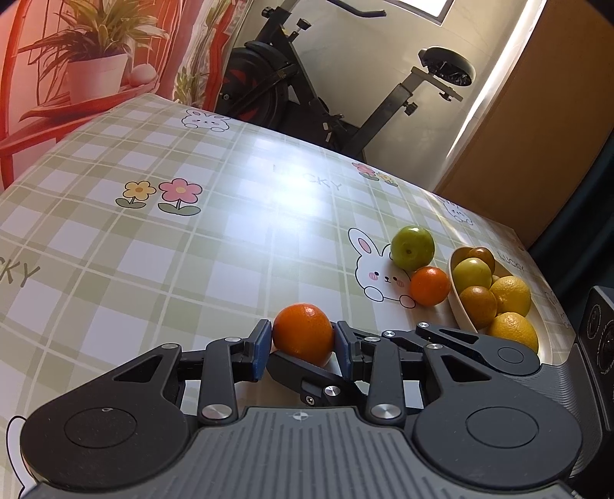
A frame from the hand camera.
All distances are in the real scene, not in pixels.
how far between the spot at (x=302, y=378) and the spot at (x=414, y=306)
~15.8 centimeters
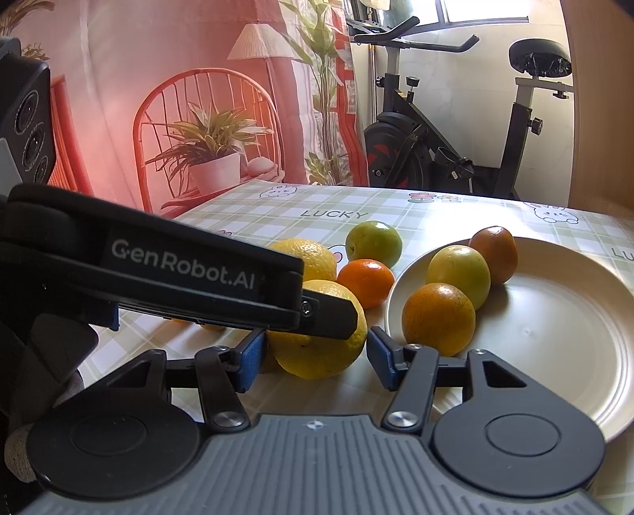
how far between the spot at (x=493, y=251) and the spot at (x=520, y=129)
~76.7 centimeters
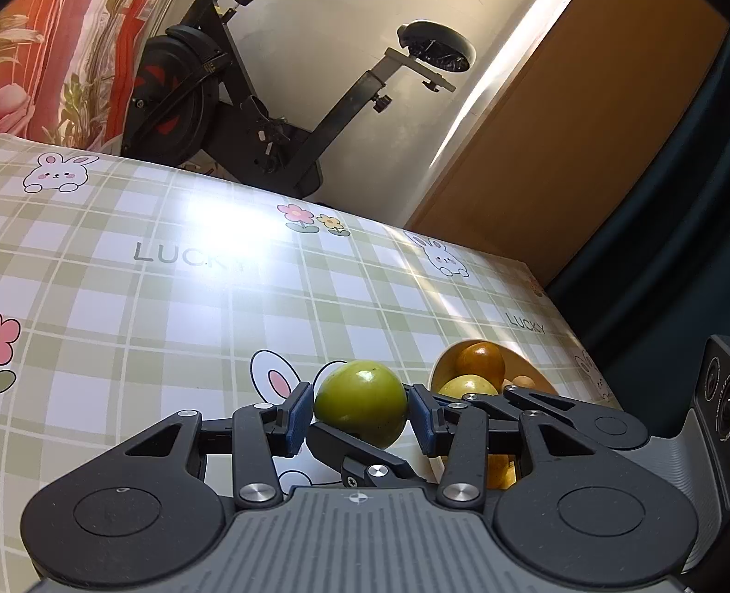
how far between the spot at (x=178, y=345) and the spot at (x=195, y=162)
~107.9 centimeters
